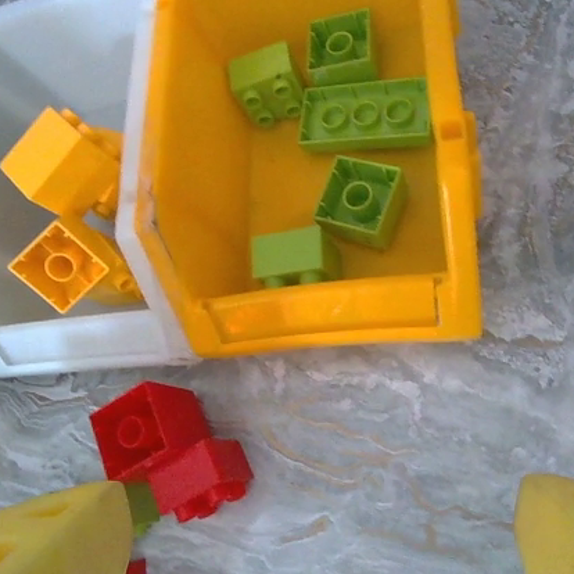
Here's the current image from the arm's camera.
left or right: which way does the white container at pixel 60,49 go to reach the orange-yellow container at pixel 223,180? Right
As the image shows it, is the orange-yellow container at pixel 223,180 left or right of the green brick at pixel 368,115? Left
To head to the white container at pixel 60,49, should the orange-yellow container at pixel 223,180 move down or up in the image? Up
